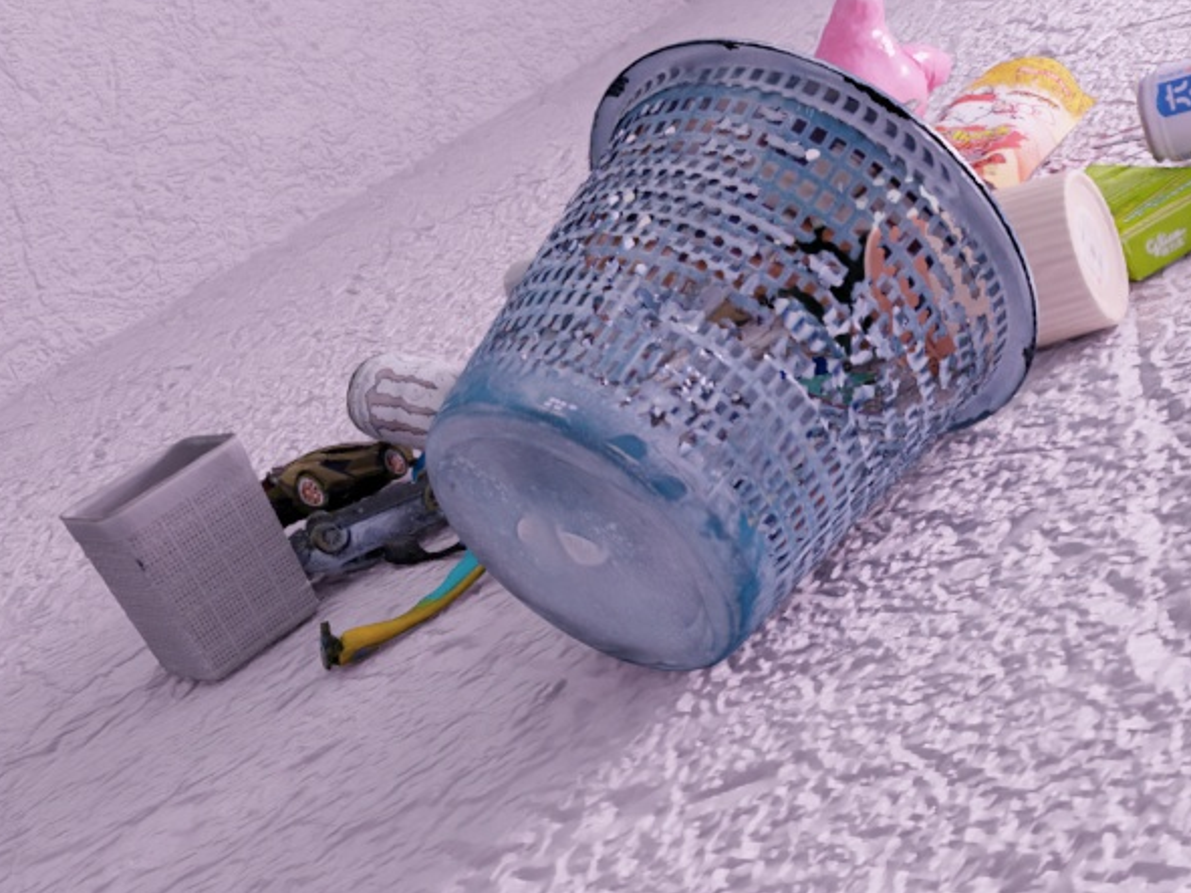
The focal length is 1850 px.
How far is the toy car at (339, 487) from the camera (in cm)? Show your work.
Edge pixels: (269, 503), (410, 450)
True size across the view ≈ 9.6 cm
Size in the image = sqrt((410 - 269)^2 + (503 - 450)^2) = 151 px
Depth = focal length * true size / size in the image = 1850 * 9.6 / 151 = 117.6 cm
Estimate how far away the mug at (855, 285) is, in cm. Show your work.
Edge pixels: (824, 159), (824, 384)
True size across the view ≈ 12.5 cm
Size in the image = 384 - 159 = 225 px
Depth = focal length * true size / size in the image = 1850 * 12.5 / 225 = 102.8 cm
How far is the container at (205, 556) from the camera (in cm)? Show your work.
Edge pixels: (136, 468), (260, 655)
True size across the view ≈ 12.6 cm
Size in the image = sqrt((260 - 136)^2 + (655 - 468)^2) = 224 px
Depth = focal length * true size / size in the image = 1850 * 12.6 / 224 = 104.1 cm
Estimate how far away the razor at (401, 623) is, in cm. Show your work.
Edge pixels: (321, 652), (484, 568)
True size across the view ≈ 9.5 cm
Size in the image = sqrt((484 - 321)^2 + (652 - 568)^2) = 183 px
Depth = focal length * true size / size in the image = 1850 * 9.5 / 183 = 96.0 cm
